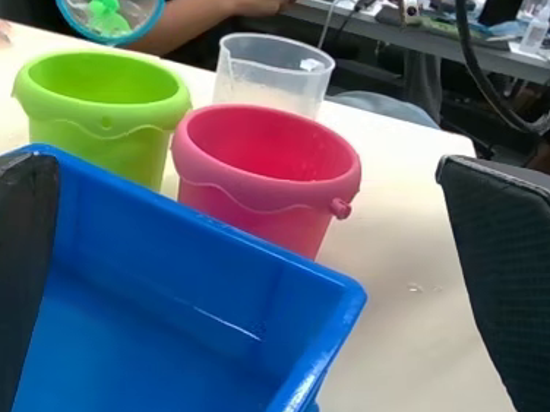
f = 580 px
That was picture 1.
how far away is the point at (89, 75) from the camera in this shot Roughly 40.7 centimetres
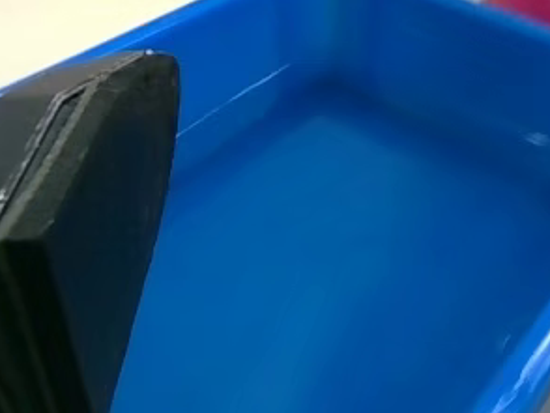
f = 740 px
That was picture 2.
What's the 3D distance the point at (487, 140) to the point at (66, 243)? Roughly 26.3 centimetres
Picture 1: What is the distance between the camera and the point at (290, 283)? Roughly 25.7 centimetres
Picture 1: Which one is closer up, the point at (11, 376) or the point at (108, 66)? The point at (11, 376)
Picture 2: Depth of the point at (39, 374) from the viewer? Roughly 7.0 centimetres
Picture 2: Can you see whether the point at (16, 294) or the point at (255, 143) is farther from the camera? The point at (255, 143)
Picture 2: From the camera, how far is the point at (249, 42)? Roughly 31.1 centimetres
